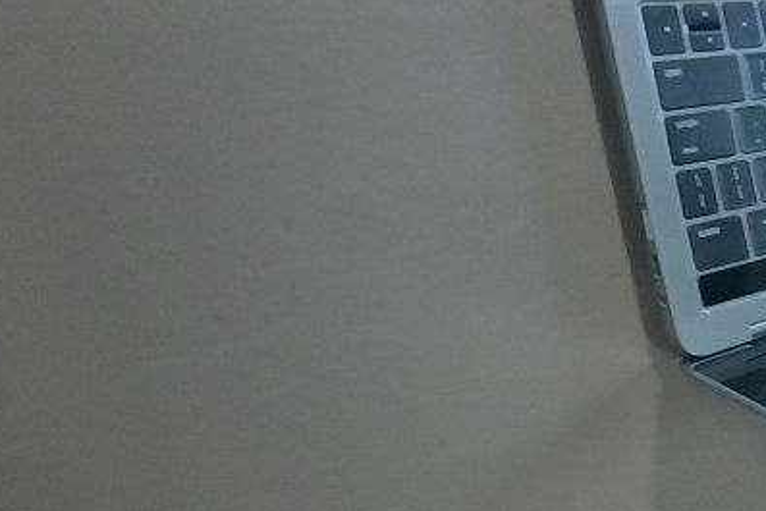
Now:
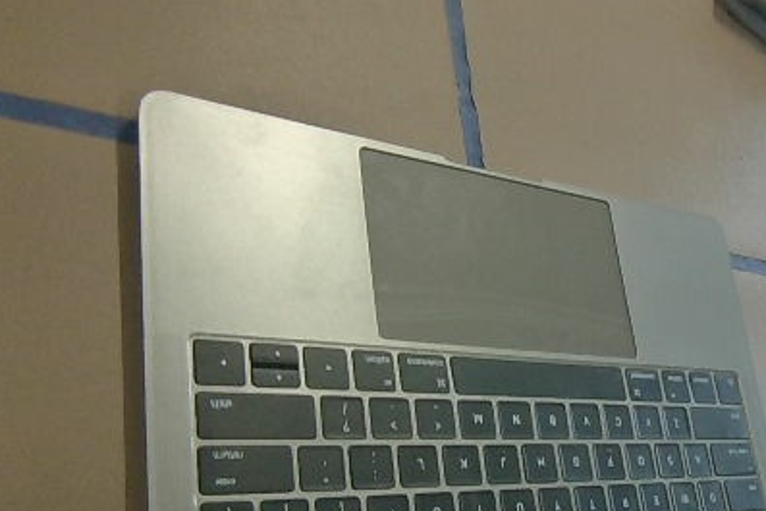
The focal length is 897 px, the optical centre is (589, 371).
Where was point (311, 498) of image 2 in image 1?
[750, 159]
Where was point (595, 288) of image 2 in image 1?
out of view
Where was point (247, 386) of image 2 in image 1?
[688, 52]
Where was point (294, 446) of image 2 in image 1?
[730, 109]
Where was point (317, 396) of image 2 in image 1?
[740, 55]
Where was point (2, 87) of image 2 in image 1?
out of view
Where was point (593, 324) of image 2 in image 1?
out of view
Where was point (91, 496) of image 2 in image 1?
[591, 174]
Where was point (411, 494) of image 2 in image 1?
out of view
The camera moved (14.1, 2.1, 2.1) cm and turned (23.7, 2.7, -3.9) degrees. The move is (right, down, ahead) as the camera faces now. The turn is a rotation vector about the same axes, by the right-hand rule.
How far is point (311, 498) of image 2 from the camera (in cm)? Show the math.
Match in image 1: (750, 159)
Lens distortion: small
Without the rotation = (750, 159) rotated by (-23.7, -2.7, 3.9) degrees = (706, 546)
Parallax in x = 706 - 311 = 395 px
Pixels from centre = 706 - 589 = 117 px
Depth = (focal length * move right - pixels from centre * move ahead) / parallax = (897 * 14.1 - 117 * 2.1) / 395 = (12647.7 - 245.7) / 395 = 12402 / 395 = 31.4 cm
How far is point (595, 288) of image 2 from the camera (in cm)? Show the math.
Match in image 1: out of view, so can't triangulate
Depth ~ 43.5 cm
